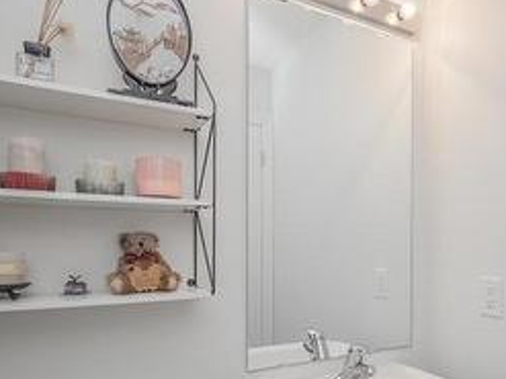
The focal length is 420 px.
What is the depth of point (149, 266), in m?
1.022
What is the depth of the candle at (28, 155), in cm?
88.7
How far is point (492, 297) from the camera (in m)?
1.311
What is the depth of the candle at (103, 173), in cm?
93.7
